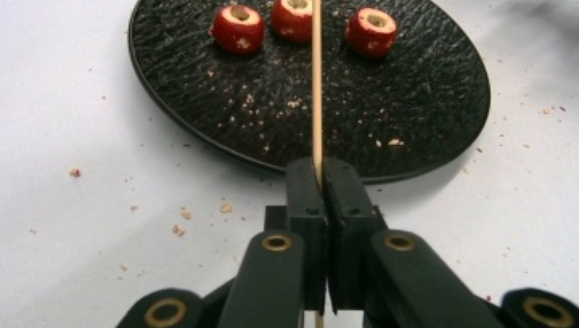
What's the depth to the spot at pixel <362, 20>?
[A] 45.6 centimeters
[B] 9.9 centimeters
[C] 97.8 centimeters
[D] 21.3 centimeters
D
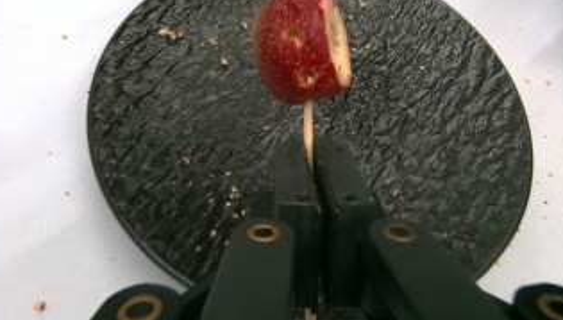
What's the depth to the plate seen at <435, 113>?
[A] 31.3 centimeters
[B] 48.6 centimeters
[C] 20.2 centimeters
C
